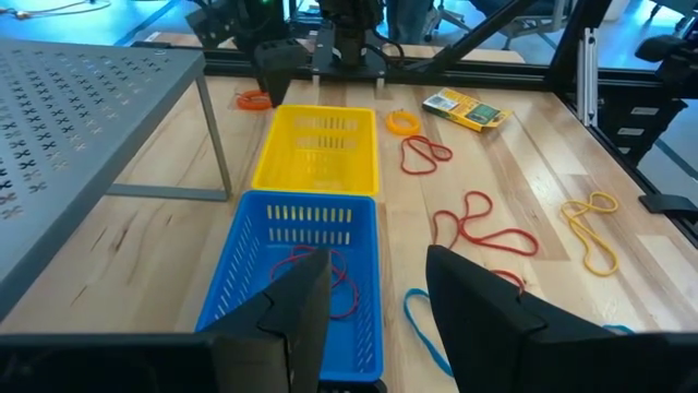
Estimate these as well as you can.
Operator: What's the z-distance of point (662, 316) from the camera?
Robot: Depth: 30.1 centimetres.
Operator: is point (606, 338) closer than 3 centimetres to the camera
Write 1 for yes and 0 for no.
Robot: 0
Operator: Can you see whether point (139, 285) or point (183, 140) is farther from the camera?
Robot: Point (183, 140).
Operator: Find the distance between point (92, 153) and point (45, 63).
Robot: 13.5 centimetres or so.
Operator: please estimate depth for point (92, 153)
Robot: It's roughly 17.9 centimetres from the lens.
Operator: Find the depth of point (45, 63).
Robot: Estimated at 25.1 centimetres.
